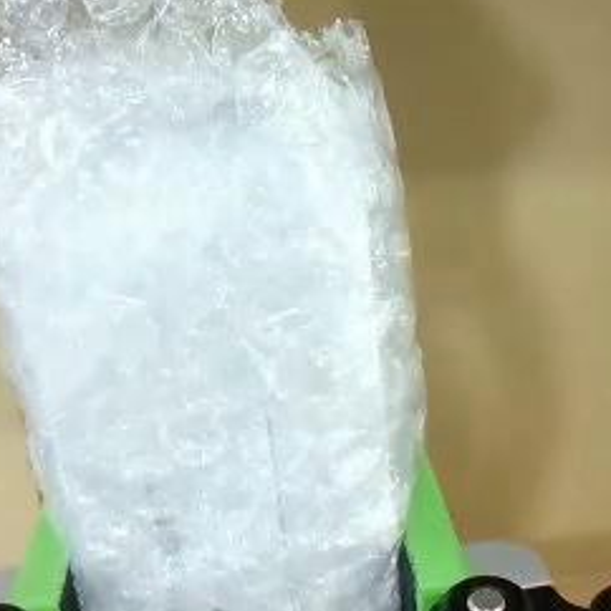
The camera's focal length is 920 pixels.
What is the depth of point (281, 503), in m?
0.117
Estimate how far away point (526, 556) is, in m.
0.117
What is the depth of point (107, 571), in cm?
12.1
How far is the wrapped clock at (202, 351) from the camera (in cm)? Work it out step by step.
True size ≈ 5.2 cm
Edge pixels: (11, 377), (412, 324)
Size in the image = √((412 − 11)² + (377 − 324)²) = 404 px
Depth = focal length × true size ÷ size in the image = 920 × 5.2 ÷ 404 = 11.8 cm
